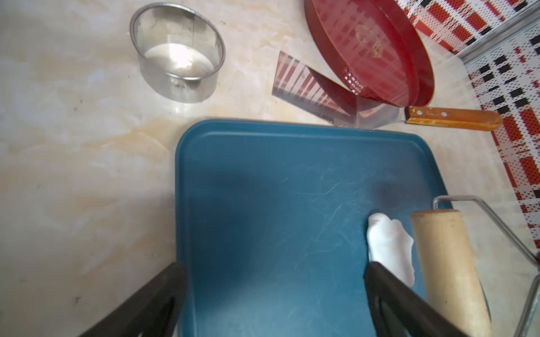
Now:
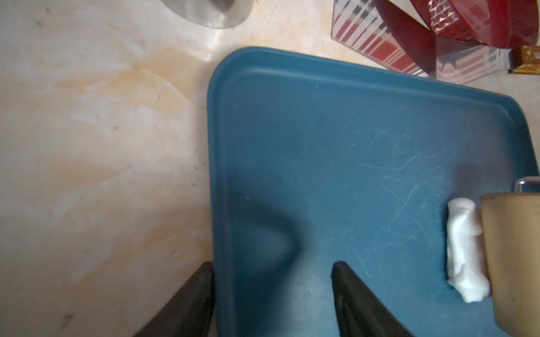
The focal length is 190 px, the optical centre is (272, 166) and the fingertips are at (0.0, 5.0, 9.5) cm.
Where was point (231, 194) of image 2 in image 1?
[191, 216]
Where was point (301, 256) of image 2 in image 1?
[245, 261]
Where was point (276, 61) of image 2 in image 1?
[226, 126]
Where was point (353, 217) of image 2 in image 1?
[287, 231]
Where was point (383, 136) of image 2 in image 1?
[310, 170]
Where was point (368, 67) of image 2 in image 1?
[296, 124]
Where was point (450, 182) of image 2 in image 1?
[369, 201]
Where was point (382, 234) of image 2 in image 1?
[311, 243]
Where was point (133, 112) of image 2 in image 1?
[130, 160]
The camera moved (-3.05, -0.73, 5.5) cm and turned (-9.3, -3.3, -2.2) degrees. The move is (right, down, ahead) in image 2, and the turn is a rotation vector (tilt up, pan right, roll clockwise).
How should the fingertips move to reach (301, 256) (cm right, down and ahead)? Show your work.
Same point in image 1: (245, 261)
Lens distortion: small
Without the rotation = (245, 261) rotated by (9.3, 3.3, 2.2) degrees = (255, 224)
Shift in x = 255 - 301 = -46 px
Pixels from centre = 255 - 272 = -17 px
Depth = (focal length · move right - pixels from centre · move ahead) / shift = (190 · (-3.05) - (-17) · 5.5) / (-46) = (-579.5 - (-93.5)) / (-46) = -486 / (-46) = 10.6 cm
Right of the camera ≈ 1.6 cm
Down from the camera ≈ 4.7 cm
From the fingertips = (right, down, depth) - fingertips = (1.6, 4.7, 10.6) - (0.0, 5.0, 9.5) = (1.6, -0.3, 1.1) cm
Would the fingertips close on that exact spot? maybe
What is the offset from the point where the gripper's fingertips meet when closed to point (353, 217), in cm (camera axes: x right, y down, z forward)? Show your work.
Same point in image 1: (287, 231)
Lens distortion: small
Without the rotation = (287, 231) rotated by (9.3, 3.3, 2.2) degrees = (295, 199)
Shift in x = 295 - 353 = -58 px
Pixels from centre = 295 - 272 = 23 px
Depth = (focal length · move right - pixels from centre · move ahead) / shift = (190 · (-3.05) - 23 · 5.5) / (-58) = (-579.5 - 126.5) / (-58) = -706 / (-58) = 12.2 cm
Right of the camera ≈ 5.2 cm
Down from the camera ≈ 3.1 cm
From the fingertips = (right, down, depth) - fingertips = (5.2, 3.1, 12.2) - (0.0, 5.0, 9.5) = (5.2, -1.9, 2.7) cm
Would the fingertips close on that exact spot? no
